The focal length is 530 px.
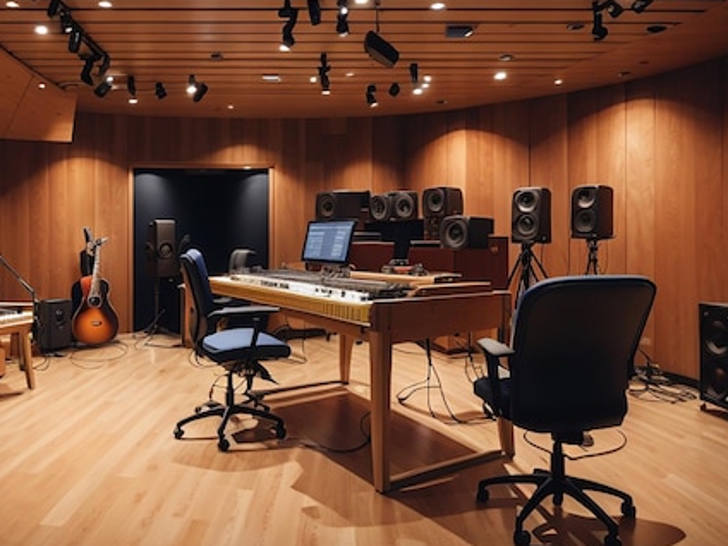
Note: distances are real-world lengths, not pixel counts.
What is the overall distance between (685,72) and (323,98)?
351cm

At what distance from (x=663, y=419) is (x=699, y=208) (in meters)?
2.08

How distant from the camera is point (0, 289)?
607 cm

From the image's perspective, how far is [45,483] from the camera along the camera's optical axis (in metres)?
2.52

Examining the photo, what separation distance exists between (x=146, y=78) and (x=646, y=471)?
5182mm

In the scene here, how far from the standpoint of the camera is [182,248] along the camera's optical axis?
6.62 meters

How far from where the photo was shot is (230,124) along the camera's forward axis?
6806 millimetres

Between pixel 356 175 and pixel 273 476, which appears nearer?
pixel 273 476

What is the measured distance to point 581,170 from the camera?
5.85m

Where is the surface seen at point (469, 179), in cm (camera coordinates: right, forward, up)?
(126, 659, 115)

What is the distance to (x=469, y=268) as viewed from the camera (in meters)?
5.57

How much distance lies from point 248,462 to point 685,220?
14.4 ft

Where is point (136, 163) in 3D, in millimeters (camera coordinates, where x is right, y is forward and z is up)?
(-2955, 6549, 1415)

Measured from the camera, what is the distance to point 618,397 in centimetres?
231

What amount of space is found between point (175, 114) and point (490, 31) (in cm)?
408

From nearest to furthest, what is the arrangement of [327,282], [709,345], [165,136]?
[327,282], [709,345], [165,136]

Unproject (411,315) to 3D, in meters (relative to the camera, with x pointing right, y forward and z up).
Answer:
(0.22, 2.62, -0.20)

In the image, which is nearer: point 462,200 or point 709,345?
point 709,345

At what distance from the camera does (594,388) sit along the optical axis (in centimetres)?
224

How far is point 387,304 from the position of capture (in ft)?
8.23

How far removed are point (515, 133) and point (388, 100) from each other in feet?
4.99

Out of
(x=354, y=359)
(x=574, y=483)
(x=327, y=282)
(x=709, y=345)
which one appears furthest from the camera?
(x=354, y=359)

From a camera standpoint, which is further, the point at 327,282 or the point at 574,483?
the point at 327,282
